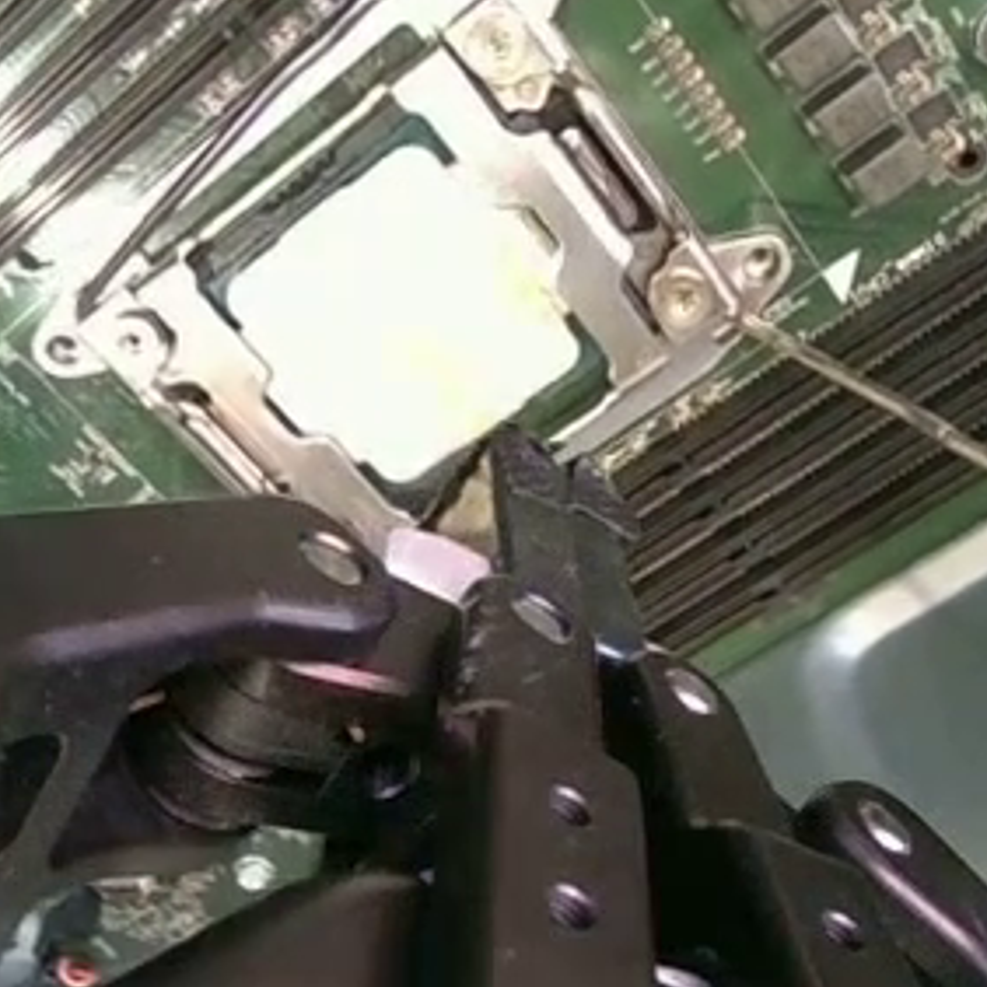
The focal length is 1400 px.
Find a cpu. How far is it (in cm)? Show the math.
Pixel: (400, 309)
Edge pixels: (284, 404), (529, 229)
Apparent size = √((529 − 284)² + (404 − 229)²) = 301 px
Real size ≈ 4.6 cm
Depth = focal length × real size / apparent size = 1400 × 4.6 / 301 = 21.4 cm
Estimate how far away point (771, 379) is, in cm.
22.1
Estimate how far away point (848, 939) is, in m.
0.09
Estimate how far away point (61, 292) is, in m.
0.21
